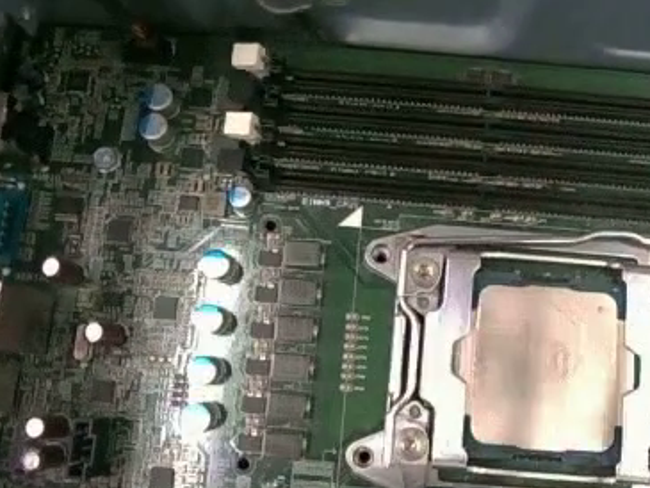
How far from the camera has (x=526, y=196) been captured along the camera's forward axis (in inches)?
7.81

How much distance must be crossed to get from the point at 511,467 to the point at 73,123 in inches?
6.26

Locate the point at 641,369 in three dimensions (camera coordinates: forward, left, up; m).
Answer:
(0.181, -0.085, -0.034)

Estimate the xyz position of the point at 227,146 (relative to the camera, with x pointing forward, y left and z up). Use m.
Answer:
(0.203, 0.027, 0.027)

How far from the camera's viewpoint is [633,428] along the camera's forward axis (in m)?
0.179

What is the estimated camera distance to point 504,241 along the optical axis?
194mm

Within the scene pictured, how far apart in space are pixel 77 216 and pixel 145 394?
2.15 inches

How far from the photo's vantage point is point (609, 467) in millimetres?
180

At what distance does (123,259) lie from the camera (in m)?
0.208

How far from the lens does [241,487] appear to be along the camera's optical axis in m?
0.194

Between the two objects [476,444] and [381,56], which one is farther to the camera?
[381,56]

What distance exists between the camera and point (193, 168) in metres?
0.211

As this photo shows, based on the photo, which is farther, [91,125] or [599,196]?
[91,125]

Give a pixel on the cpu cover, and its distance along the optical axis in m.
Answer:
(435, 357), 0.189 m

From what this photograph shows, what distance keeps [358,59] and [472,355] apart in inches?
3.69

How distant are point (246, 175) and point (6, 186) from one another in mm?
71

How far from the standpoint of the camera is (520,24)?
0.634 feet
